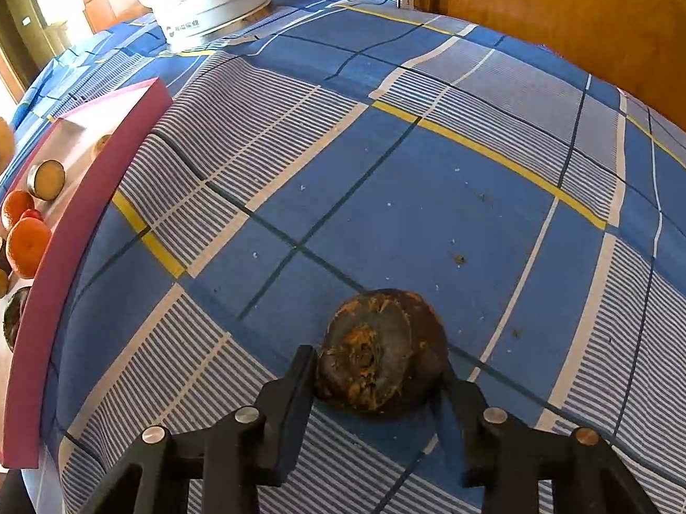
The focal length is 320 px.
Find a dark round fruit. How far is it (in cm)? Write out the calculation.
Position in the image: (383, 347)
Opposite edges: (368, 413), (400, 290)
Size in the image = √((400 − 368)² + (413 − 290)²) = 127 px
Actual size ≈ 4.1 cm
Distance from the camera = focal length × actual size / size in the image = 320 × 4.1 / 127 = 10.3 cm
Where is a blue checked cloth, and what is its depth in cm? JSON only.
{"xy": [351, 143], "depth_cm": 17.6}
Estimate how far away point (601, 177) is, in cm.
16.4
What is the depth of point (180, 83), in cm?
22.5
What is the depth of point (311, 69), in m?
0.21
